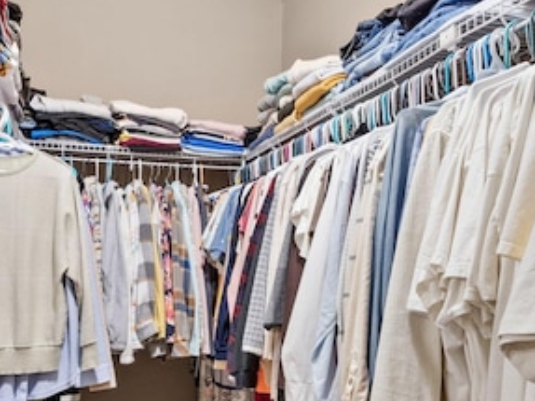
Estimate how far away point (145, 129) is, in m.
2.62
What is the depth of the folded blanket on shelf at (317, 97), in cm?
204.2
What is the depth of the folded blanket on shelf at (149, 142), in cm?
261.5
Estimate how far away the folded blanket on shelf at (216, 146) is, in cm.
280.3
